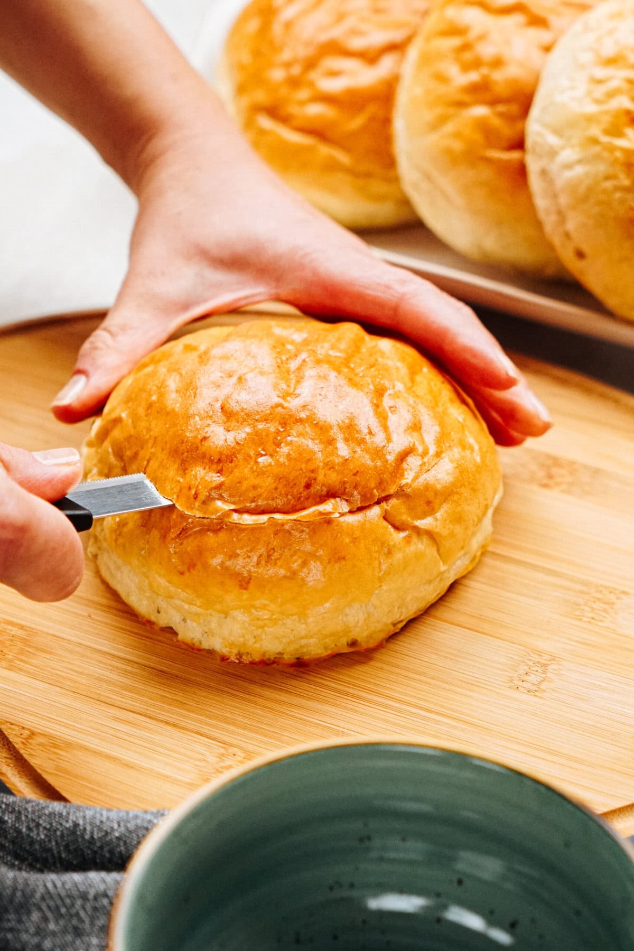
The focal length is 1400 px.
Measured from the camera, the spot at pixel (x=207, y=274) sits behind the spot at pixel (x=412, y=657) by 0.089 m.
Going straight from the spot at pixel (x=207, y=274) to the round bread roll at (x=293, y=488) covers 0.147 m.
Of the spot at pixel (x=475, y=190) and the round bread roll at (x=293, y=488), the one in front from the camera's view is the round bread roll at (x=293, y=488).
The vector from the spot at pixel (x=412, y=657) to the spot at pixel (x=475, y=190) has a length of 0.270 m.
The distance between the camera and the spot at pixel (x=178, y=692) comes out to 0.490 m.
